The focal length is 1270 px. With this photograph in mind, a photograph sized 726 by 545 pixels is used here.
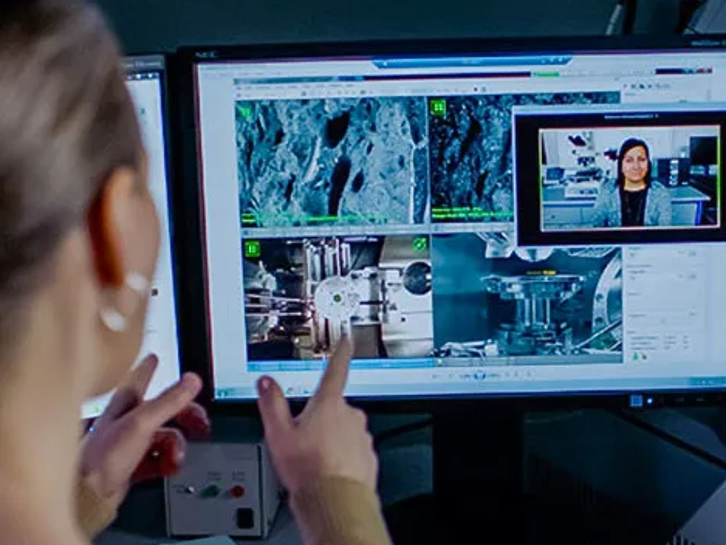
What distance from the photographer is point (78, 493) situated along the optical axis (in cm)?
84

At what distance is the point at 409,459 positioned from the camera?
143cm

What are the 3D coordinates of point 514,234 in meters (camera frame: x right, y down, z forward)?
(0.13, -0.03, 1.12)

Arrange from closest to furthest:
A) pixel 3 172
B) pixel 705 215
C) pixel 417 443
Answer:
1. pixel 3 172
2. pixel 705 215
3. pixel 417 443

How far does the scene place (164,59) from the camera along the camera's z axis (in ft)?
3.70

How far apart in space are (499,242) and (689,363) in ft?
0.68

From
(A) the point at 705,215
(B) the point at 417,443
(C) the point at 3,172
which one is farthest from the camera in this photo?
(B) the point at 417,443

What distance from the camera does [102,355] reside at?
2.00 feet

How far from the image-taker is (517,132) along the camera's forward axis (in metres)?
1.11

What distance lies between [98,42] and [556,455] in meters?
0.94

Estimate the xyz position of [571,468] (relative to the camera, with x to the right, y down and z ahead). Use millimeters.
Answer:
(227, 213, 1373)

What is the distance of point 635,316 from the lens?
1137mm

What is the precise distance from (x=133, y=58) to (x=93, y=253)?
0.57 m

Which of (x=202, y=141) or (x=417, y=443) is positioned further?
(x=417, y=443)

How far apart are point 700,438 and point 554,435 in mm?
250

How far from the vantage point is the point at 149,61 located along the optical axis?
1.12 m

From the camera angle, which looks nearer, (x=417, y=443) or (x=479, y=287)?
(x=479, y=287)

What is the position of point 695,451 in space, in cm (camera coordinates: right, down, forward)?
(31, 17, 118)

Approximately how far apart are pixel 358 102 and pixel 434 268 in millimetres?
161

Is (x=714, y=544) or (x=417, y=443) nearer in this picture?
(x=714, y=544)

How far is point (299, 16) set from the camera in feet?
4.85

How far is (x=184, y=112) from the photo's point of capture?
3.70 feet

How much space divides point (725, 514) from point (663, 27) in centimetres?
70
